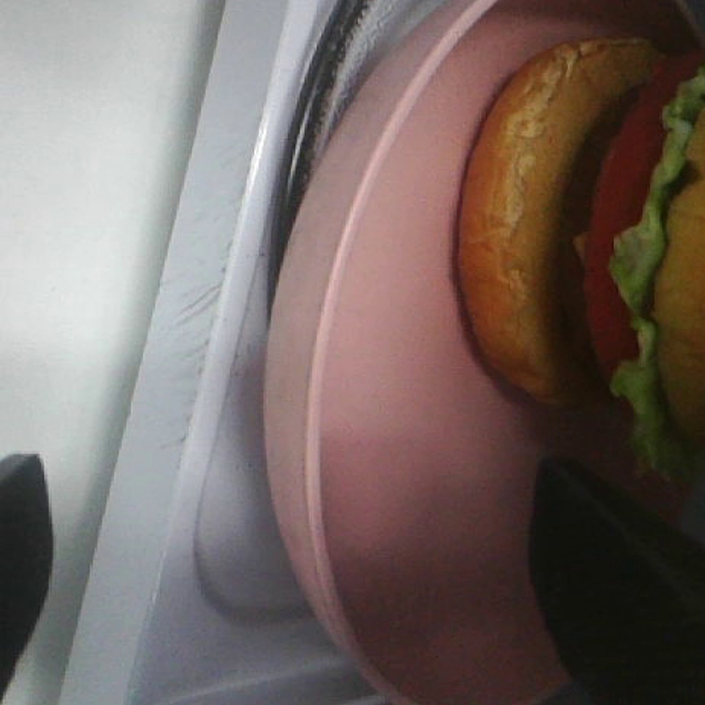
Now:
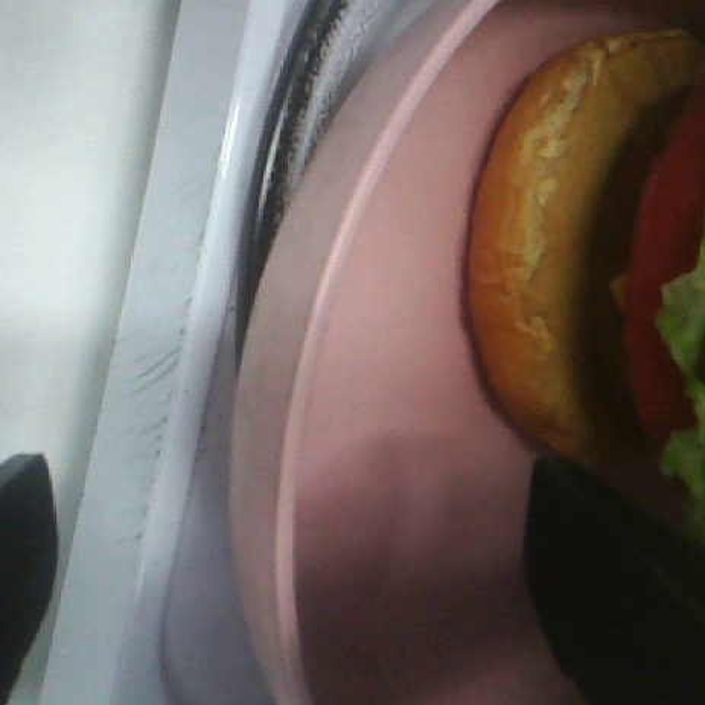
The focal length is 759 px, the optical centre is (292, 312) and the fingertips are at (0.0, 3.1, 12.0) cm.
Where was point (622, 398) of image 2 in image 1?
[582, 343]
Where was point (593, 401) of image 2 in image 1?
[558, 346]
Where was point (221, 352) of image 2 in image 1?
[255, 290]
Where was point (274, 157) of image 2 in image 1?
[305, 128]
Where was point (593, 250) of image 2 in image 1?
[562, 216]
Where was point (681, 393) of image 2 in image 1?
[627, 327]
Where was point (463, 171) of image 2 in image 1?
[457, 149]
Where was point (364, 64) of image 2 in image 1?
[380, 55]
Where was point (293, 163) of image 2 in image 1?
[319, 134]
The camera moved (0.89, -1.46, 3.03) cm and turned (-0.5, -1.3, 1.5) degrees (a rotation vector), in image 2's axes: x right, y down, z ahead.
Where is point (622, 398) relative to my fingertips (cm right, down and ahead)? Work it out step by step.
In image 1: (582, 343)
Lens distortion: small
With the camera's turn undone = (582, 343) rotated by (0.5, 1.3, -1.5) degrees = (602, 329)
Shift in y = 329 - 398 = -69 px
Pixels from centre = 329 - 312 = 17 px
Depth = (focal length * move down - pixels from centre * move ahead) / shift = (759 * (-1.46) - 17 * 3.03) / (-69) = (-1108.14 - 51.51) / (-69) = -1159.65 / (-69) = 16.8 cm
Right of the camera = (x - centre x) * depth / focal length = (622 - 292) * 16.8 / 759 = 7.3 cm
Down from the camera = (y - centre y) * depth / focal length = (398 - 312) * 16.8 / 759 = 1.9 cm
From the fingertips = (right, down, depth) - fingertips = (7.3, 1.9, 16.8) - (0.0, 3.1, 12.0) = (7.3, -1.2, 4.8) cm
Between the fingers? no
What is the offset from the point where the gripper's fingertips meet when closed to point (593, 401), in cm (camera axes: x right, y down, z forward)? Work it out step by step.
In image 1: (558, 346)
Lens distortion: small
With the camera's turn undone = (558, 346) rotated by (0.5, 1.3, -1.5) degrees = (578, 332)
Shift in y = 332 - 401 = -69 px
Pixels from centre = 332 - 312 = 20 px
Depth = (focal length * move down - pixels from centre * move ahead) / shift = (759 * (-1.46) - 20 * 3.03) / (-69) = (-1108.14 - 60.6) / (-69) = -1168.74 / (-69) = 16.9 cm
Right of the camera = (x - centre x) * depth / focal length = (593 - 292) * 16.9 / 759 = 6.7 cm
Down from the camera = (y - centre y) * depth / focal length = (401 - 312) * 16.9 / 759 = 2.0 cm
From the fingertips = (right, down, depth) - fingertips = (6.7, 2.0, 16.9) - (0.0, 3.1, 12.0) = (6.7, -1.1, 4.9) cm
Between the fingers? no
